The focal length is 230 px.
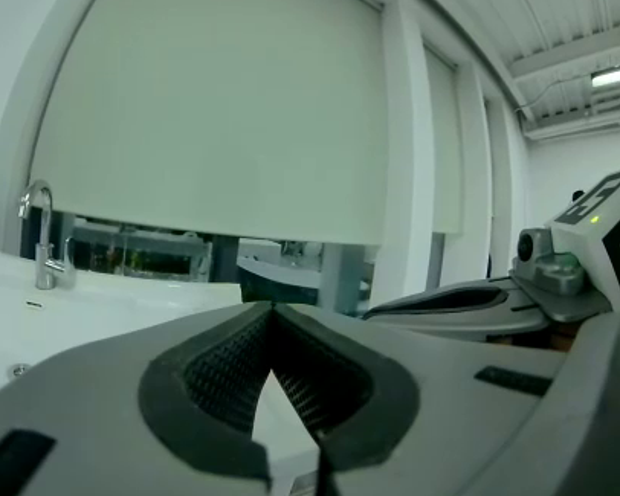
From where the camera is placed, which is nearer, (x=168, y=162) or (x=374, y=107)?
(x=168, y=162)

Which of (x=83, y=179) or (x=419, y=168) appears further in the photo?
(x=419, y=168)

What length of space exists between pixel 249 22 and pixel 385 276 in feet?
4.49

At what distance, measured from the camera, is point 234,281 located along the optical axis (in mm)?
877

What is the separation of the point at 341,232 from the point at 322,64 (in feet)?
2.65

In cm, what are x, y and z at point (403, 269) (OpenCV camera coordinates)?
(45.3, 11.3, 113.1)

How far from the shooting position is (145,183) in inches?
23.94

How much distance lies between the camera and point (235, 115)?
0.71 metres

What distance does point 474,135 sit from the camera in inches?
62.96

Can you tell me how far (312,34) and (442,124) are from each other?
3.924ft

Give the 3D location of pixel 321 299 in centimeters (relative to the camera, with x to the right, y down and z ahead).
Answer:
(8.1, 35.4, 161.7)

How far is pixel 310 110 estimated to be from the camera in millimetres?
878

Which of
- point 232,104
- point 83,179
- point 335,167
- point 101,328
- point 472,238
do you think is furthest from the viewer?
point 472,238

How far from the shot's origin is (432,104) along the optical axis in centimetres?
141.1

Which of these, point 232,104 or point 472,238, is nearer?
point 232,104

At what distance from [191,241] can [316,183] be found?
0.85m

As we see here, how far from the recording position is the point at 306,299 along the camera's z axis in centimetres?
165.1

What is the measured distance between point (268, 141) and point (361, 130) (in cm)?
51.7

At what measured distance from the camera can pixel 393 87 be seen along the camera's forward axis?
1.10 m

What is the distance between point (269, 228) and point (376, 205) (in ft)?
1.94

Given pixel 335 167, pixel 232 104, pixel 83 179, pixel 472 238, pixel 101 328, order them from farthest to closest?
pixel 472 238
pixel 335 167
pixel 232 104
pixel 83 179
pixel 101 328

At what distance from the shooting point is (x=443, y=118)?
1501 mm

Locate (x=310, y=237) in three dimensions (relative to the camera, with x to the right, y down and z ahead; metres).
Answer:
(0.004, -0.044, 0.982)
